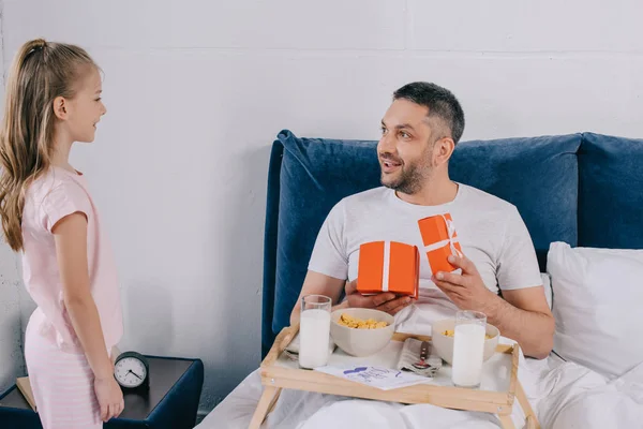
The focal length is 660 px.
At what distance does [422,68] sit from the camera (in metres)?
2.06

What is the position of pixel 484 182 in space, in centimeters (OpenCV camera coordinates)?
(46, -9, 188)

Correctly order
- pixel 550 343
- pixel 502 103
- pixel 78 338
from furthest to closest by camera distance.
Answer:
pixel 502 103 → pixel 550 343 → pixel 78 338

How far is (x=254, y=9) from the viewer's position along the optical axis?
2.11 meters

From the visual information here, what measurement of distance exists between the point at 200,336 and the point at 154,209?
0.47m

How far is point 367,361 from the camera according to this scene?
1377 millimetres

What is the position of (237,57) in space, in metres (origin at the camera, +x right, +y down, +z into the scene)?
(-0.27, -0.51, 2.13)

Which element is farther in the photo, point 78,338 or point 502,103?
point 502,103

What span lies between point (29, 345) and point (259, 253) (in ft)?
3.03

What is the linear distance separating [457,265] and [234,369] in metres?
1.13

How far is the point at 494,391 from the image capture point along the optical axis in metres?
1.24

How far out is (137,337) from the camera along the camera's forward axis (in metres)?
2.34

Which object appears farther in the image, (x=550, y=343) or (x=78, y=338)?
(x=550, y=343)

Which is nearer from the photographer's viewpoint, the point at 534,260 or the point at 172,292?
the point at 534,260

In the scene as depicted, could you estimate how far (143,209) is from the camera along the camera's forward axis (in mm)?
2258

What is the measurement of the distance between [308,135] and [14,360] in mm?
1326

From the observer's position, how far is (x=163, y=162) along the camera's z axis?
2221 millimetres

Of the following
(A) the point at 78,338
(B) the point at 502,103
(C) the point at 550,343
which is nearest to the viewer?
(A) the point at 78,338

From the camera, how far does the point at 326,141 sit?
1991mm

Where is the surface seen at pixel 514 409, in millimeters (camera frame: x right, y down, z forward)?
(410, 412, 1404)

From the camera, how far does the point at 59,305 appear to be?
1.40m

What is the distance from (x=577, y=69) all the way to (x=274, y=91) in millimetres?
935

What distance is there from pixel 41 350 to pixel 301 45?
1201 millimetres
